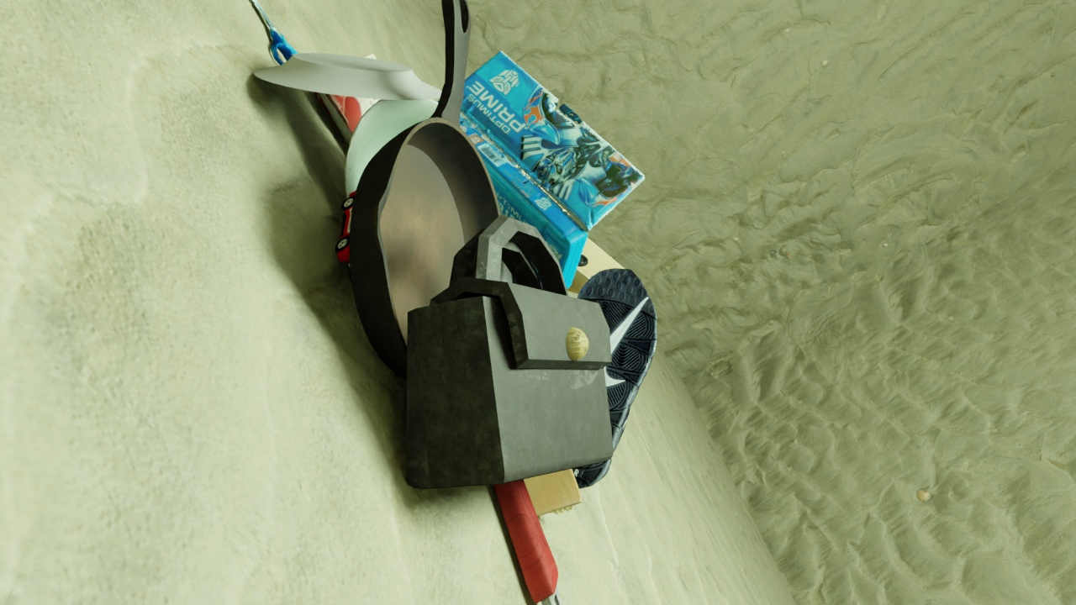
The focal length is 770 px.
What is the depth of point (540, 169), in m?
0.79
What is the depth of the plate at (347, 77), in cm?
71.8
